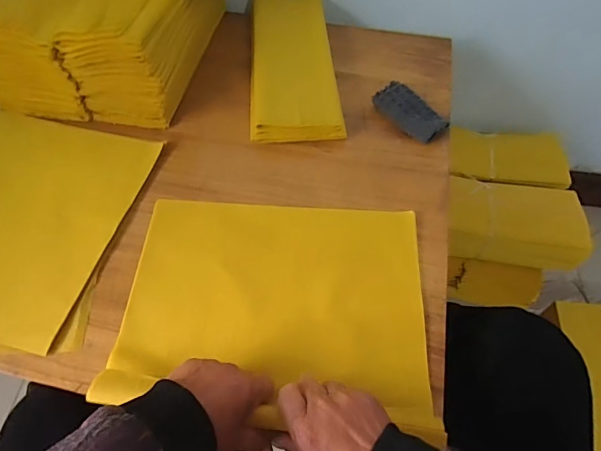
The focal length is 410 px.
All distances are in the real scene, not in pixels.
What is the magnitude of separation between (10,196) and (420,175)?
0.53 metres

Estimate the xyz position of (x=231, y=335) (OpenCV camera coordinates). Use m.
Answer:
(-0.074, 0.117, 0.434)

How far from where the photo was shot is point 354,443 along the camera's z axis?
0.32 metres

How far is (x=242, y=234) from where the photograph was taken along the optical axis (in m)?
0.49

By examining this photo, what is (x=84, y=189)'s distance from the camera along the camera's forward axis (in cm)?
52.0

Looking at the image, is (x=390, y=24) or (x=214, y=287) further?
(x=390, y=24)

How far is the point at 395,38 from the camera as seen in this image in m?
0.71

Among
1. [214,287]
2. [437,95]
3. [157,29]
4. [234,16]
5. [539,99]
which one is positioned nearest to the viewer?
[214,287]

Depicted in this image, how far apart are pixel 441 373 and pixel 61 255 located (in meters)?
0.43

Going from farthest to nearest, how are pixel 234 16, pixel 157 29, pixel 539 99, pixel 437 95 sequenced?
pixel 539 99
pixel 234 16
pixel 437 95
pixel 157 29

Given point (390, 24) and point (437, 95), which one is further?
point (390, 24)

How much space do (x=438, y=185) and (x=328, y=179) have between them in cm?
14.0

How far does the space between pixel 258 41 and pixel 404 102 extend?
239mm

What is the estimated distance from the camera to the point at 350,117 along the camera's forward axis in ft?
2.00

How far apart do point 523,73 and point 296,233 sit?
908mm

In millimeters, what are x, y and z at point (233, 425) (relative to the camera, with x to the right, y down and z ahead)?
(-54, 161, 331)

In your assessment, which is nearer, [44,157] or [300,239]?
[300,239]

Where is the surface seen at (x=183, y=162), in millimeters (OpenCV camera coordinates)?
(-160, -86, 557)

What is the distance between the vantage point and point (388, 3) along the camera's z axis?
43.08 inches

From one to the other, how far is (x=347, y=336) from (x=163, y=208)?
274mm

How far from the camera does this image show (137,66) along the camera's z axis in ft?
1.66

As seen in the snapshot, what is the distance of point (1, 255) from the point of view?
458mm

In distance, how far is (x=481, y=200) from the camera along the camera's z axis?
29.59 inches
